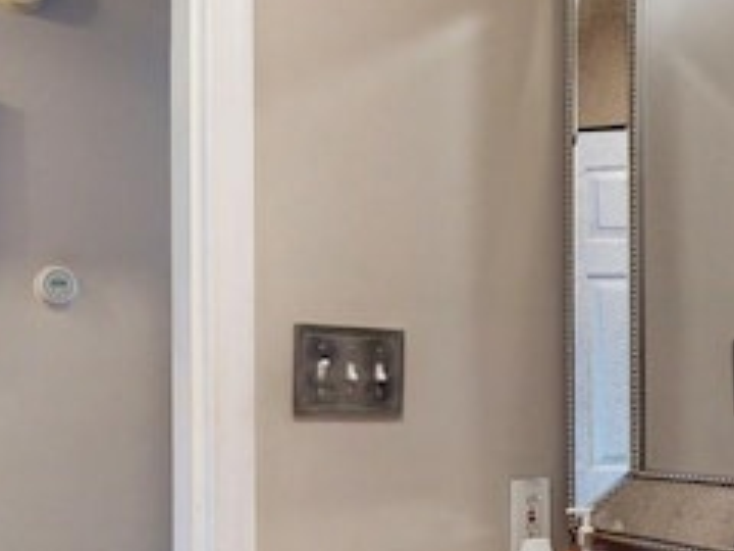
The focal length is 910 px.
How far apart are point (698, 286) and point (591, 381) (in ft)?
0.68

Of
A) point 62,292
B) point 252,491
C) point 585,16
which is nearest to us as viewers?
point 252,491

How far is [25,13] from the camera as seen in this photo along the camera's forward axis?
2.17m

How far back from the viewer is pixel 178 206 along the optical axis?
1315mm

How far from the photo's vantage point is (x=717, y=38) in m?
1.40

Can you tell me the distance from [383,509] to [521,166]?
585 millimetres

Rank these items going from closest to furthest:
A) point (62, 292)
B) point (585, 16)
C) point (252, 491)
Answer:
point (252, 491) < point (585, 16) < point (62, 292)

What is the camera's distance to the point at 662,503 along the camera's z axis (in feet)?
4.40

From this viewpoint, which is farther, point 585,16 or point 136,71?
point 136,71

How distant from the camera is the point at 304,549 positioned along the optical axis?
126 cm

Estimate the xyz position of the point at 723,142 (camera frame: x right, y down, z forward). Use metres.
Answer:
(0.49, -0.18, 1.37)

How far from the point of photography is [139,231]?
7.33ft

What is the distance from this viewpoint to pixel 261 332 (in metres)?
1.27

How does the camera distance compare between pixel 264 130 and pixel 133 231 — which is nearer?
pixel 264 130

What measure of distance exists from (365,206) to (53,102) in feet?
3.73

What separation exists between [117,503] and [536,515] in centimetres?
113

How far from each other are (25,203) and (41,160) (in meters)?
0.11

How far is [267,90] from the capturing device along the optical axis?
1.31m

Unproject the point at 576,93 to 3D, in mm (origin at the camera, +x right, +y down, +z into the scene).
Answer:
(319, -275, 1516)

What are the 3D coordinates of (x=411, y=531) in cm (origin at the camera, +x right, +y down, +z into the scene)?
(6, 39, 134)

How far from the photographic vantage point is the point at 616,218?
1461mm

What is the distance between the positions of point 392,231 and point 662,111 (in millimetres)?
434

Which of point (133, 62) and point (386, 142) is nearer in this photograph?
point (386, 142)
